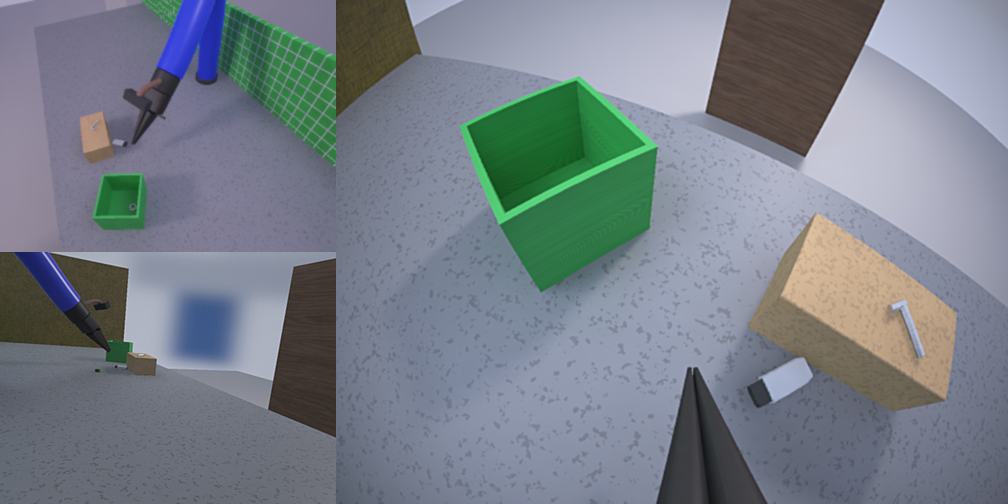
Relative to the camera, the bin @ 552,154 is deeper than the box @ 855,319 by 8.5cm.
Relative to the camera, the plug @ 779,382 sits at a depth of 18.8cm.
From the viewpoint of this photo, the point at 816,439 is 17.9cm away.
Of the point at 509,300 and the hex key @ 909,324, the more distant from the viewpoint is the point at 509,300.
The point at 768,349 sits 21.0cm from the camera.
From the camera, the point at 397,62 is more distant than the point at 927,304 by 19.9cm.
The camera's distance to the point at 662,21 is greater than its distance to the point at 910,350 by 203.5cm.
The segment joining the hex key @ 909,324 and the bin @ 552,154 has a length of 29.9cm.
